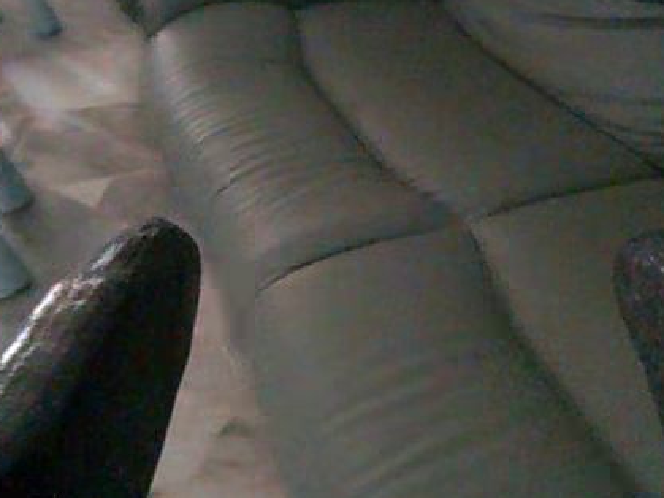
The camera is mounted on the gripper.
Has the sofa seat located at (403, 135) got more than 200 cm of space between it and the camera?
nope

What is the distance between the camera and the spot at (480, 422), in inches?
The spot at (480, 422) sits about 20.9 in away.

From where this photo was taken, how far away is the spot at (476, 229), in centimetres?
The depth is 70.8 cm.

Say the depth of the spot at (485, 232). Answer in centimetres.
That's 70.2 cm.

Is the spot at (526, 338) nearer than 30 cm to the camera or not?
nope

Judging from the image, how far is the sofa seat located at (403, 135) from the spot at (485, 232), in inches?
Straight line: 7.6 in.

